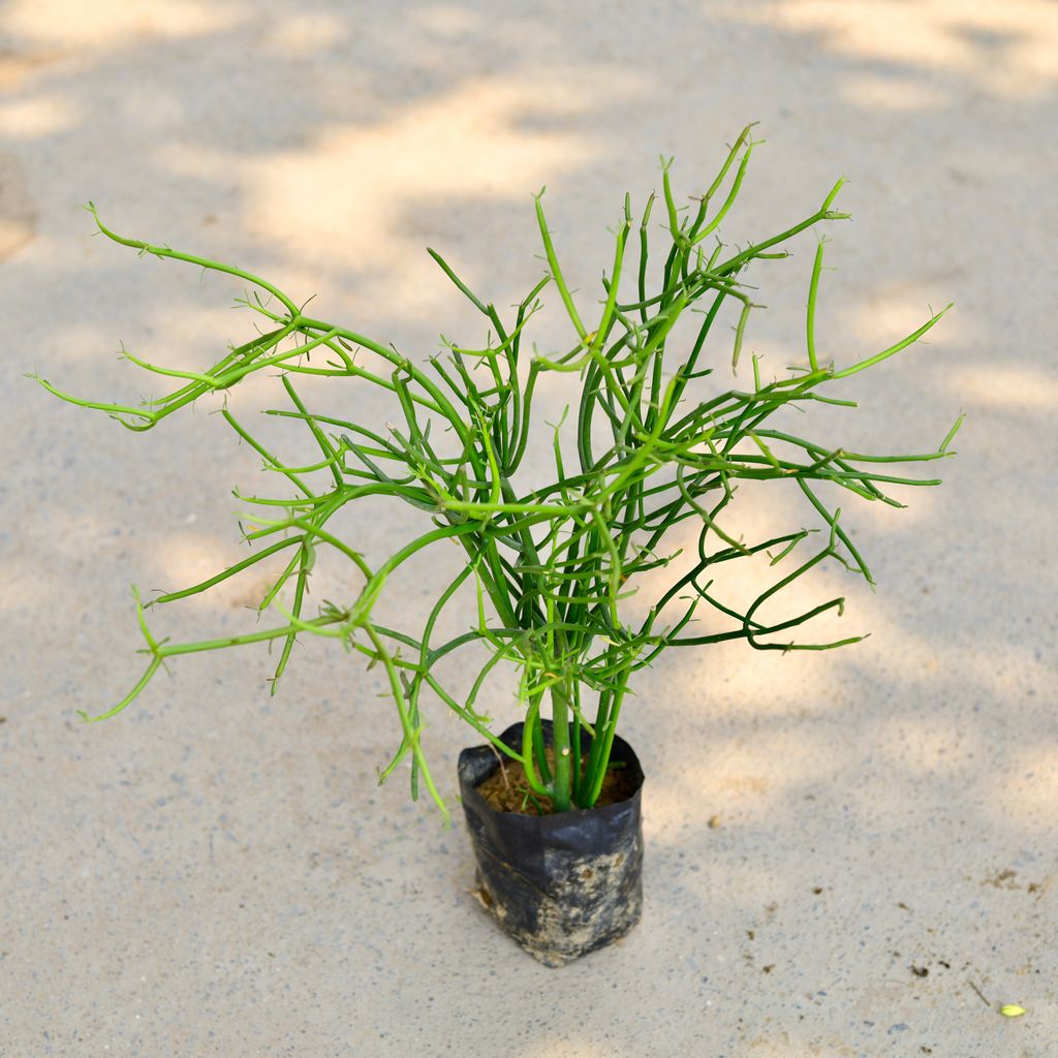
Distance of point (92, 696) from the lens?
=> Around 160.3 cm.
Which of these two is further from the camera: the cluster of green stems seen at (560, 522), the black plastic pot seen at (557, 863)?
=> The black plastic pot.
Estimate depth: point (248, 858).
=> Around 149.3 cm.
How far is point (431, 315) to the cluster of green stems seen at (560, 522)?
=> Around 80.1 cm.
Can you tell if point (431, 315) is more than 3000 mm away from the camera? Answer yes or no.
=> No.
